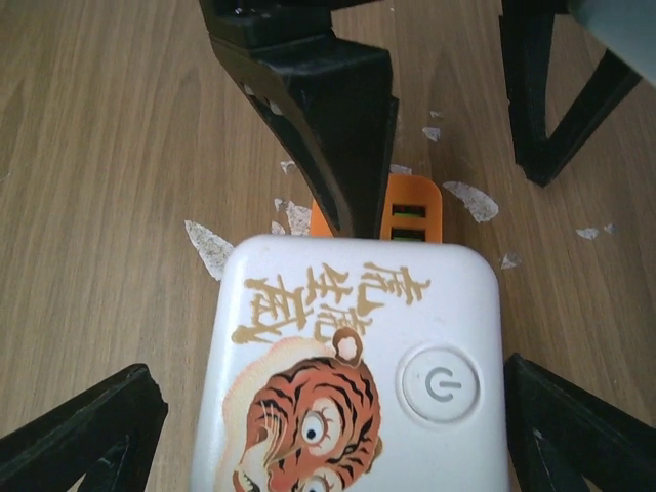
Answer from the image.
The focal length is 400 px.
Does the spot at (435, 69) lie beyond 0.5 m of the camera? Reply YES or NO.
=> NO.
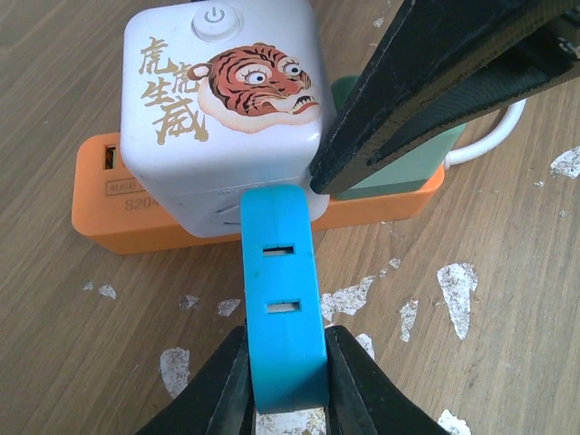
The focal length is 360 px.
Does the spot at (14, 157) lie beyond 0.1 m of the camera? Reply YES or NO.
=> YES.
